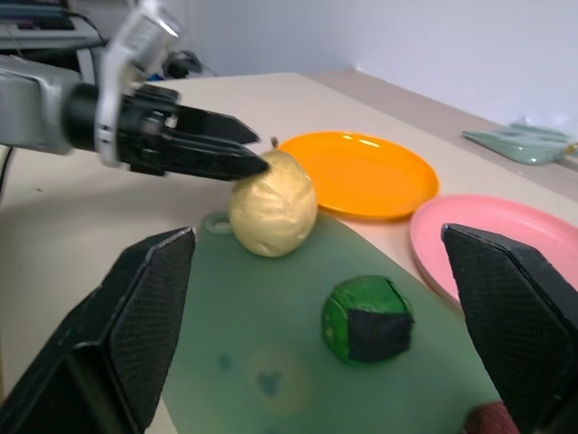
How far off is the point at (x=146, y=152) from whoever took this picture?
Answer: It's 24 centimetres away.
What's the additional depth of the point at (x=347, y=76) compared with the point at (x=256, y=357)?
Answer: 63 centimetres farther.
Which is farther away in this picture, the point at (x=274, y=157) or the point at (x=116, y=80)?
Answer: The point at (x=274, y=157) is deeper.
